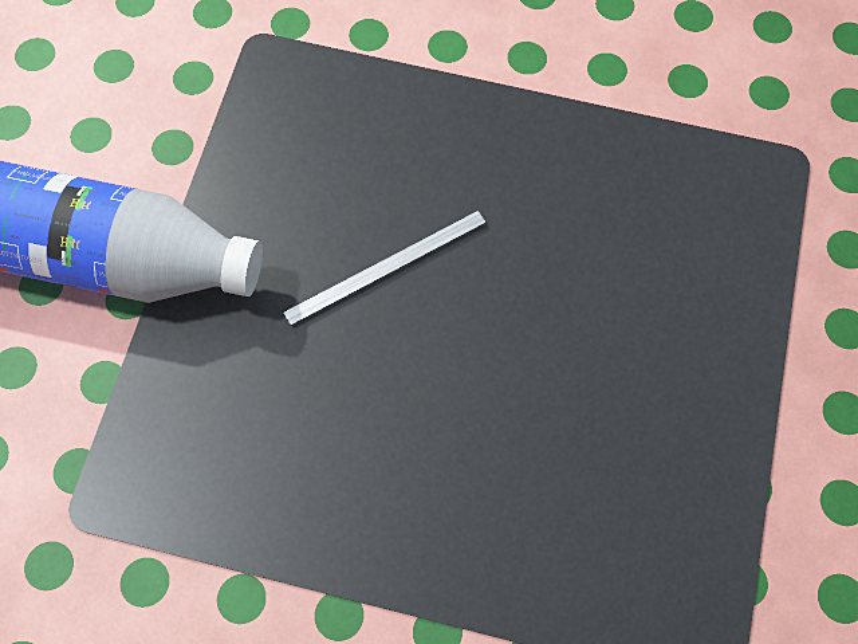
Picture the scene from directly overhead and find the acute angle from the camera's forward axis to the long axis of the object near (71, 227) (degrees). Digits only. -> 80
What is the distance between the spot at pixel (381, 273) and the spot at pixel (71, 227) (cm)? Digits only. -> 16
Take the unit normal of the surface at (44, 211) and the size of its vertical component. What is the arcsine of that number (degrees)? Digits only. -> 81
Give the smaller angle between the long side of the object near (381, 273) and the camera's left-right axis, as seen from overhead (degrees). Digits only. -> 31
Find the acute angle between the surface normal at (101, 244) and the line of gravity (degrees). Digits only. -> 31
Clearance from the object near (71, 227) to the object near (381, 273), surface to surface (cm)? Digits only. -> 2
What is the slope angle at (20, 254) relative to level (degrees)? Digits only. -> 60
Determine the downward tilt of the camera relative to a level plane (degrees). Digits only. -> 67
